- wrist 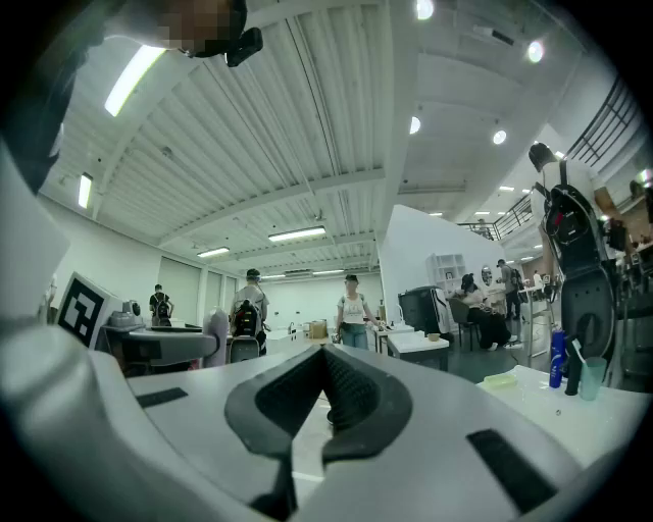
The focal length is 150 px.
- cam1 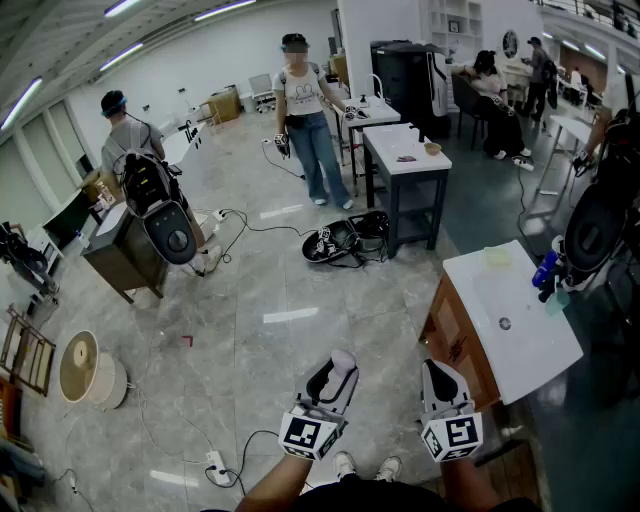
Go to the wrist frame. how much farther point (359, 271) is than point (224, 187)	3.56 meters
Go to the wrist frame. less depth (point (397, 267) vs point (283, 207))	point (283, 207)
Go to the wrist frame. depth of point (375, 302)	5.12 meters
